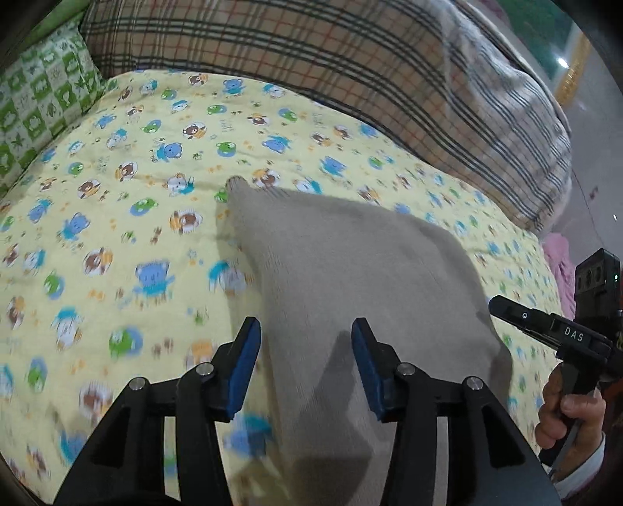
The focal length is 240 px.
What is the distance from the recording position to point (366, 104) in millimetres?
340

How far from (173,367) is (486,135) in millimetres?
624

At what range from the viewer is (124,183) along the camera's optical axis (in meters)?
0.197

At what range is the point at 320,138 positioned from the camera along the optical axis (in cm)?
31.3

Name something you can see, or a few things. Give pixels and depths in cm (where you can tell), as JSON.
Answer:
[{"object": "yellow bear-print blanket", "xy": [117, 218], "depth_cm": 17.4}, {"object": "beige knit garment", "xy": [343, 273], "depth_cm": 17.0}, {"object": "green checked pillow", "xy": [35, 113]}, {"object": "plaid quilt", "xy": [351, 70], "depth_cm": 28.9}]

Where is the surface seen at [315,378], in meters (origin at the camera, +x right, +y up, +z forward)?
(0.005, -0.061, 0.116)

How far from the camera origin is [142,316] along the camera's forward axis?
14.2cm

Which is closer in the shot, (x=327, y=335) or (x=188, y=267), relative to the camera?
(x=327, y=335)

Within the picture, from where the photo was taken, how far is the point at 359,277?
0.173 metres

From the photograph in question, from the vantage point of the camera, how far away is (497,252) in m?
0.355

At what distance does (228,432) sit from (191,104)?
1.230 feet

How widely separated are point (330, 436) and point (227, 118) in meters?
0.350

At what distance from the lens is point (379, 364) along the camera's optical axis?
82 millimetres

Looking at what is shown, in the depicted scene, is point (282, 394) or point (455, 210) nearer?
point (282, 394)

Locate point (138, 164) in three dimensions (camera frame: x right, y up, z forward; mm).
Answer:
(-193, 113, 210)

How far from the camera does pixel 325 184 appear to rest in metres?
0.277

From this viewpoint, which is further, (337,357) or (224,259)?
(224,259)

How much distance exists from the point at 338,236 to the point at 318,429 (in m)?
0.143
